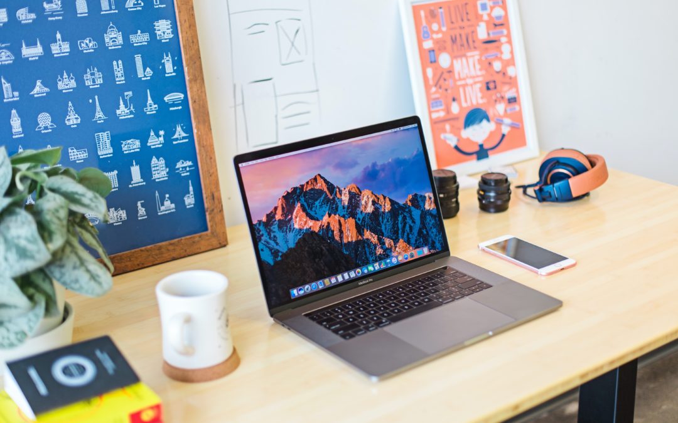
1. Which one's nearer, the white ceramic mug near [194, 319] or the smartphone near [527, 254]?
the white ceramic mug
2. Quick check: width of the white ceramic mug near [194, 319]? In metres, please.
0.08 m
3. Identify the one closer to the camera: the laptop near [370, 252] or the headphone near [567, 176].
the laptop
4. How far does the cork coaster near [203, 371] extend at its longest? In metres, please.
0.09 m
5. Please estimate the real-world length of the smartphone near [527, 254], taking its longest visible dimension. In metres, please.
0.13 m
